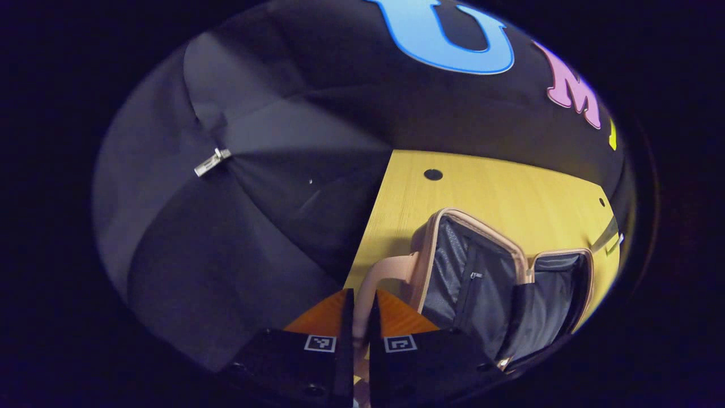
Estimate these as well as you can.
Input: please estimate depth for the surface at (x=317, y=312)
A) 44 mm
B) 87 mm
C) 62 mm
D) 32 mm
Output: B
